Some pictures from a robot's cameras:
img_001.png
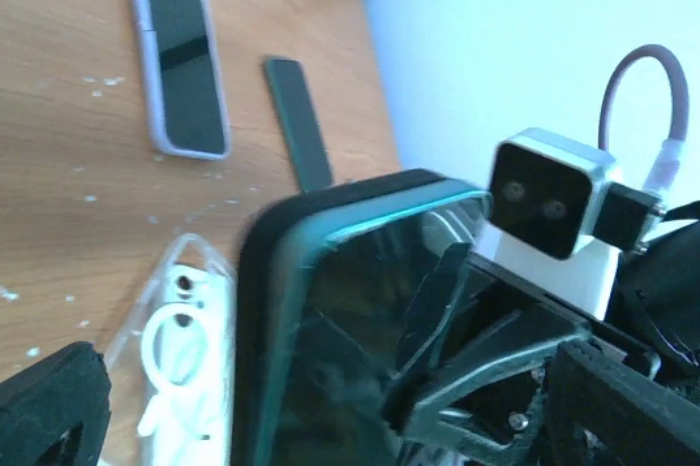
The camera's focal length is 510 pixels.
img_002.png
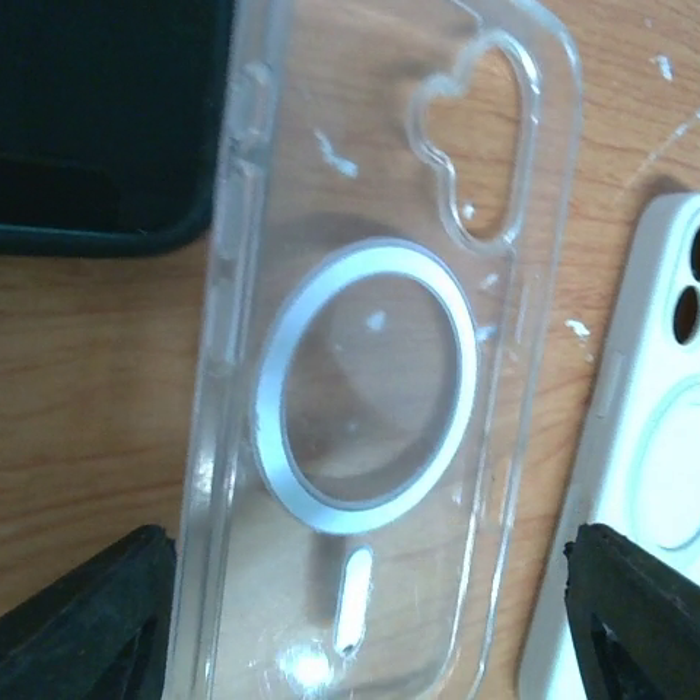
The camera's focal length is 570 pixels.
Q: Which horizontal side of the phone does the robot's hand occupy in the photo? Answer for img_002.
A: Left.
